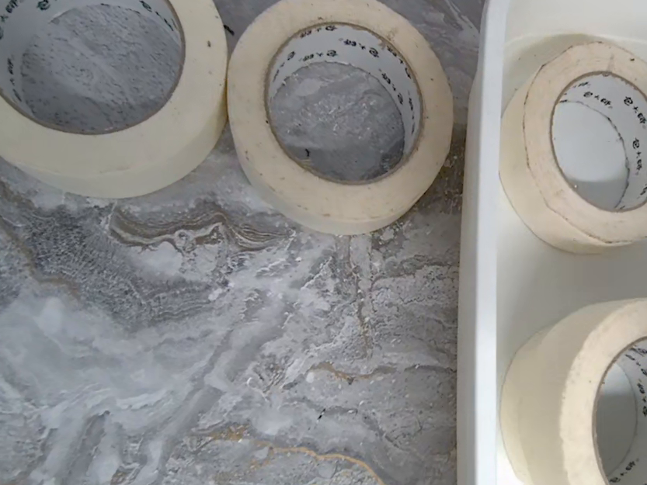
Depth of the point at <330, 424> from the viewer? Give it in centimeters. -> About 27.7 centimeters
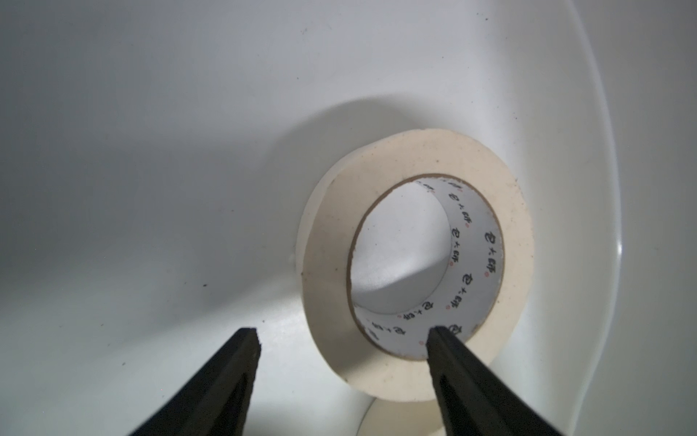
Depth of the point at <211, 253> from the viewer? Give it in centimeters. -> About 11.9 centimeters
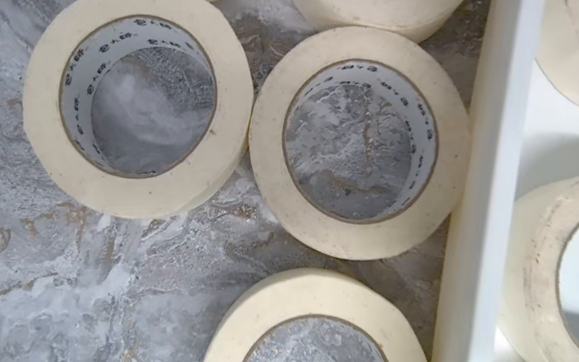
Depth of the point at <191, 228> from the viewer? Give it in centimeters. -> About 24.7 centimeters
